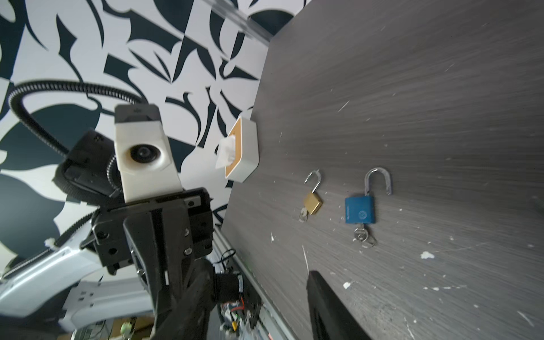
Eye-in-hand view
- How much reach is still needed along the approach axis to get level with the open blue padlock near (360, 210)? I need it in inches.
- Around 5.7 in
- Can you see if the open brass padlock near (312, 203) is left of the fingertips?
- No
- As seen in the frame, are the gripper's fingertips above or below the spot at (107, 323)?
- Above
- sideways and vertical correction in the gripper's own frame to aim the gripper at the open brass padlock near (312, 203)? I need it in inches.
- Right 3.8 in and down 4.4 in
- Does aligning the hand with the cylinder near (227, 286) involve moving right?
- No
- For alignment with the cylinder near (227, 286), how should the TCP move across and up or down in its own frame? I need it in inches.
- Left 2.9 in and down 13.3 in
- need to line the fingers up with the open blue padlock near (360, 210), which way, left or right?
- Right
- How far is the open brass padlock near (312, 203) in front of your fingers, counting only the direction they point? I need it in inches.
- Around 8.5 in
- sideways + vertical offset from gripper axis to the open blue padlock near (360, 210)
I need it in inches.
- Right 5.4 in and down 2.8 in
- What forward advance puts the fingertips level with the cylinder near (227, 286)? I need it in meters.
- Around 0.225 m
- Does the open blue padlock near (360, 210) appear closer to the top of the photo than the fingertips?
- Yes
